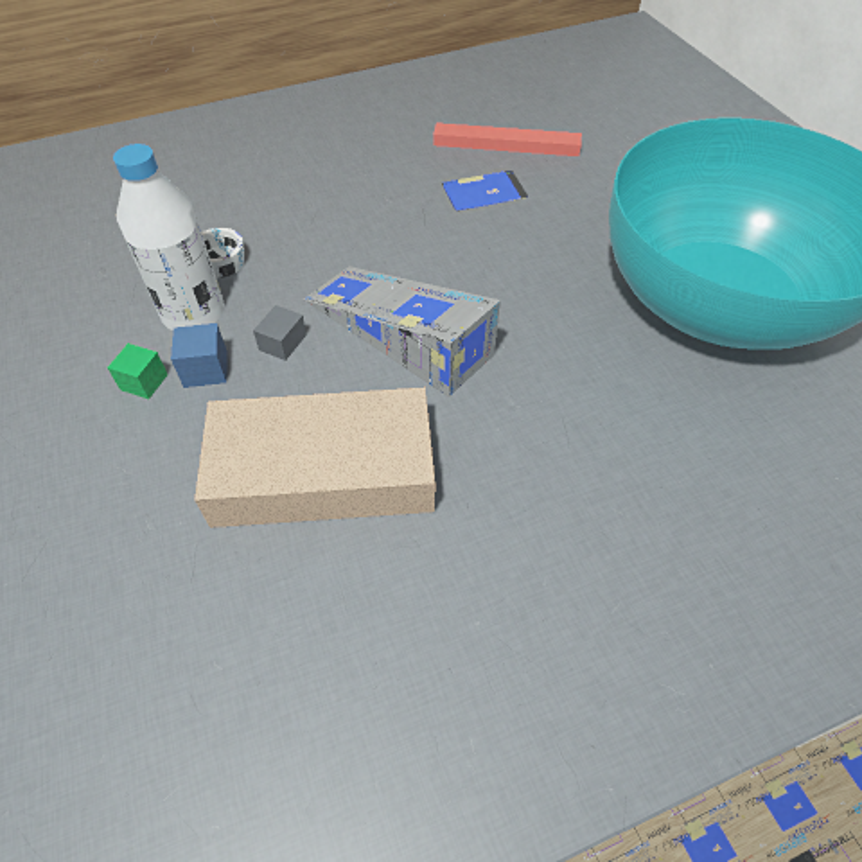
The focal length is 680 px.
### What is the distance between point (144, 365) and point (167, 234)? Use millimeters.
112 mm

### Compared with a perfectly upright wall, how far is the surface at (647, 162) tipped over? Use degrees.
8°

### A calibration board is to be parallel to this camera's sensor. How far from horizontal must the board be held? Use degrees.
36°

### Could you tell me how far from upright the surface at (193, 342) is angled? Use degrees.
90°

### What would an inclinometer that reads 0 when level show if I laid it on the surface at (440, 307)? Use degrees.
20°

